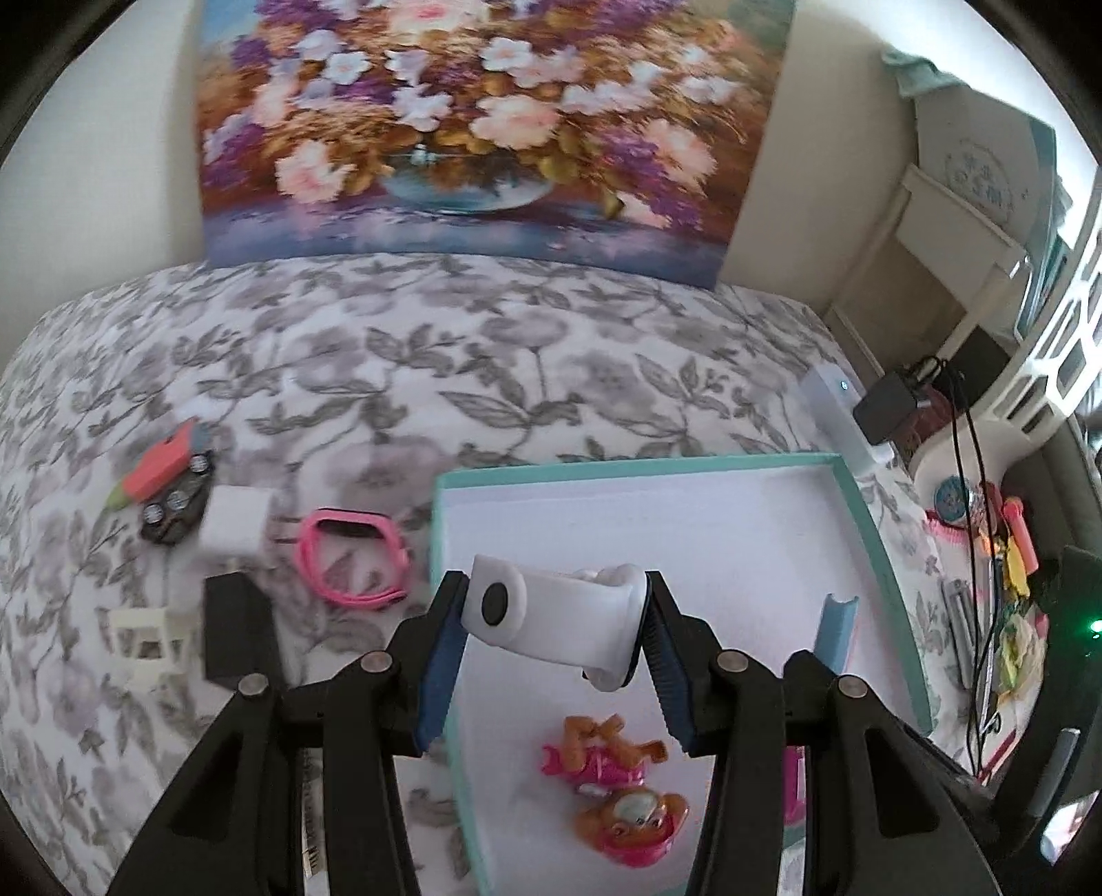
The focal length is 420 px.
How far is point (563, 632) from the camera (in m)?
0.092
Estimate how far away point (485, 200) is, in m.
0.336
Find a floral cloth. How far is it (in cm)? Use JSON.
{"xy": [342, 380], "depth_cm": 26.4}
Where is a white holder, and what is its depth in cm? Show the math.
Position in the image: (579, 620)
Opposite edges: (467, 597), (638, 632)
Size in the image = √((638 − 467)² + (632 − 597)²) = 175 px
True size ≈ 4.2 cm
Distance from the camera = focal length × true size / size in the image = 420 × 4.2 / 175 = 10.1 cm
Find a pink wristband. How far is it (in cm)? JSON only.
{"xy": [350, 524], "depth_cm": 19.8}
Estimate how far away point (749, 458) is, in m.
0.246
